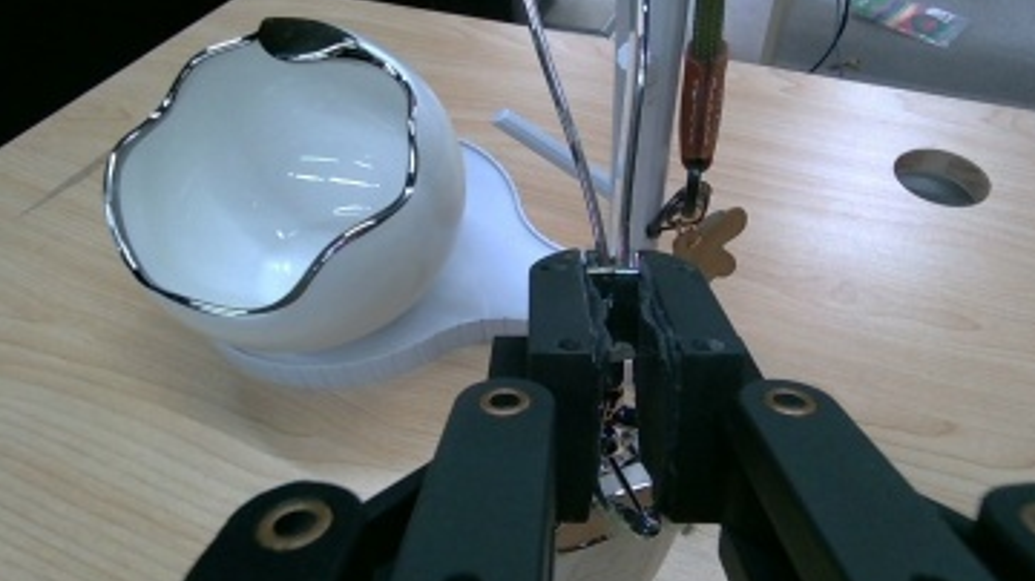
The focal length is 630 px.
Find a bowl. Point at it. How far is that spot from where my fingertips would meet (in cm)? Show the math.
Where the fingertips would meet: at (608, 317), depth ≈ 11.2 cm
Bowl: at (283, 176), depth ≈ 28.9 cm
Forward = object depth - fingertip depth = 28.9 - 11.2 = 17.7 cm
Right of the fingertips ≈ -13.6 cm
Down from the fingertips ≈ -5.2 cm
Distance = √(forward² + right² + down²) = √(17.7² + (-13.6)² + (-5.2)²) = 22.9 cm
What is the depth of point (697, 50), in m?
0.175
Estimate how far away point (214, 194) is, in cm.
28.2
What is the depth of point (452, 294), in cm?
28.3
